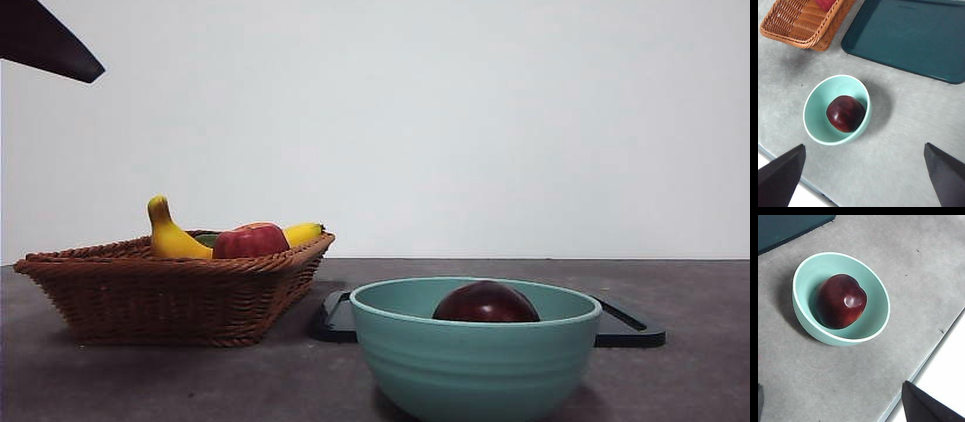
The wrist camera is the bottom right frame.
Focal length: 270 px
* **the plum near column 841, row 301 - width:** 0.058m.
